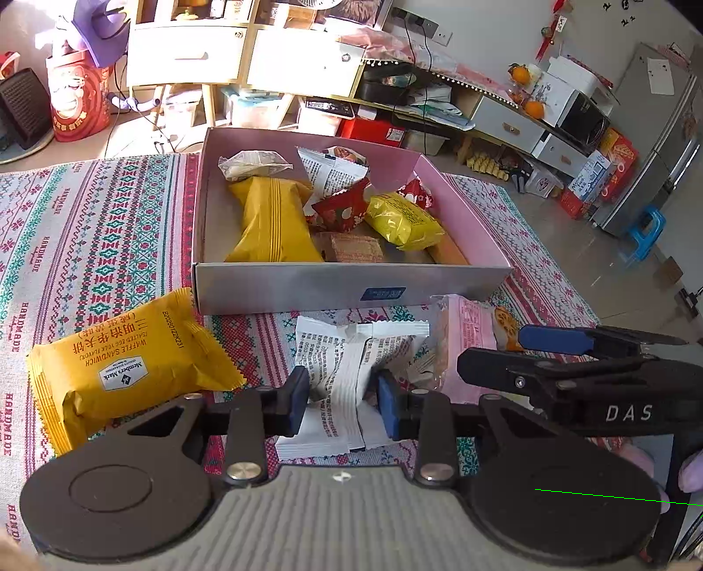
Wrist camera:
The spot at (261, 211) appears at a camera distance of 8.1 inches.
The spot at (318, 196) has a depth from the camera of 11.7 inches.
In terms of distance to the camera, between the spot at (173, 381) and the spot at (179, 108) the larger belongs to the spot at (179, 108).
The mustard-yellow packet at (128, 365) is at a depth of 5.1 inches.
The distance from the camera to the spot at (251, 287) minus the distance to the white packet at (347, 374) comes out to 2.2 inches.
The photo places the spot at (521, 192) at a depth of 59.1 inches.
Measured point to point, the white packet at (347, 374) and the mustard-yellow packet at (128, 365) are 4.0 inches apart.
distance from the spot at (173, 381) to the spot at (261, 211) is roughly 4.8 inches
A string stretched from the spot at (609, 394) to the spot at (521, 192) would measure 69.9 inches.
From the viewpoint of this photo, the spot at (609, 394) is 3.2 inches away.
